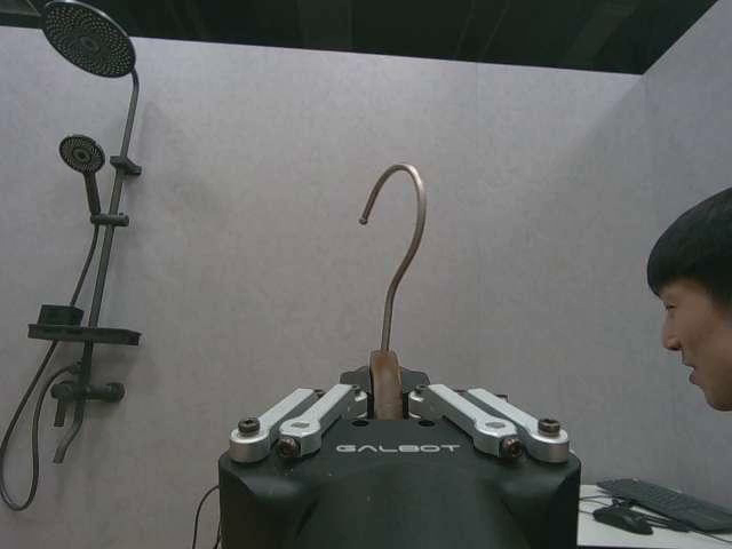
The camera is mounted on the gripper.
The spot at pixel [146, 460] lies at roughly 4.3 ft from the camera.
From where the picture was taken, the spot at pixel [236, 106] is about 5.1 ft away.
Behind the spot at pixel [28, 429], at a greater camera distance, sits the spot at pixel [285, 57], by 1.0 ft.
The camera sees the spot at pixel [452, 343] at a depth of 4.7 ft.
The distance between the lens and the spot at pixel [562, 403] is 4.6 ft.
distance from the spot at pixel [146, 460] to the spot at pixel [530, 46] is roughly 13.4 ft
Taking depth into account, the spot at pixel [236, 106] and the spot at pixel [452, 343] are 3.6 ft apart.
